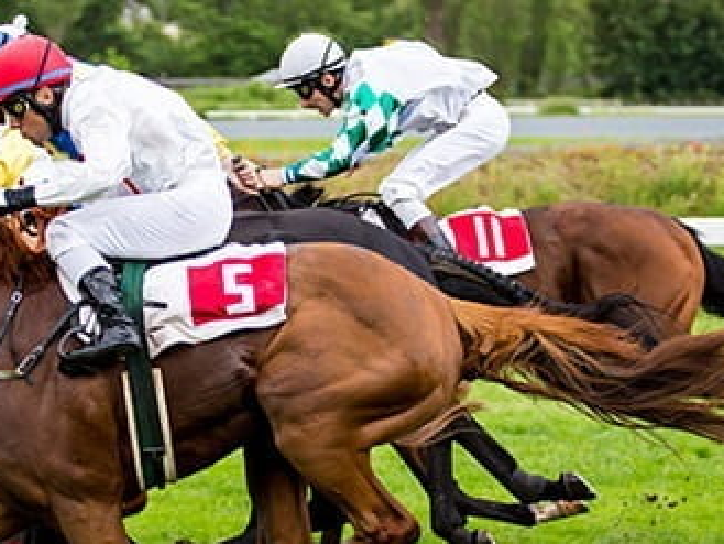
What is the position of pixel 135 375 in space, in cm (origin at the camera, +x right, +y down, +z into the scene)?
(-59, 27, 537)

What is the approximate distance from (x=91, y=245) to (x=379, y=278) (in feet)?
2.51

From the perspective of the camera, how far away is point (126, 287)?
5.44 m

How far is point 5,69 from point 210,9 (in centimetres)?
5407

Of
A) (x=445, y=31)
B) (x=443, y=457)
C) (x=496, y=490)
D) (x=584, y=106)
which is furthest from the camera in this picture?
(x=445, y=31)

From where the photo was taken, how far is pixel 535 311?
6043 mm

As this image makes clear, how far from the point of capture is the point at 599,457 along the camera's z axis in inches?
375

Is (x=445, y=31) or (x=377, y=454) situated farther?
(x=445, y=31)

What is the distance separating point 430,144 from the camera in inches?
294

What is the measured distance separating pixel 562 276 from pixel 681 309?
0.45 meters

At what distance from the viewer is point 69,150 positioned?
227 inches

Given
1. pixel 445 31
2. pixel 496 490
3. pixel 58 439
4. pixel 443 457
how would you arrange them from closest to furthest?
1. pixel 58 439
2. pixel 443 457
3. pixel 496 490
4. pixel 445 31

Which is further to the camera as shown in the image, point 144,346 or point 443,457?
point 443,457

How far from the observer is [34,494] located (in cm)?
534

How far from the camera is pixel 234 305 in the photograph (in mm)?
5371

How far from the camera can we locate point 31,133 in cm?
575

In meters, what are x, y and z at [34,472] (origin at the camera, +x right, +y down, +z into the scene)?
(-0.84, 0.52, 5.33)

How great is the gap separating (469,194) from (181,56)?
127ft

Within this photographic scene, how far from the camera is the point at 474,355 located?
18.9 feet

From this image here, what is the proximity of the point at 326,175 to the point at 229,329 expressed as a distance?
5.69 ft

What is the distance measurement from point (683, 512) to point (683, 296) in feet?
3.39

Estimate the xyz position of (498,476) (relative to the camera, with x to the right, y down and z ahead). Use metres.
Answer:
(0.47, 0.71, 7.22)

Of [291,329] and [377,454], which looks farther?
[377,454]
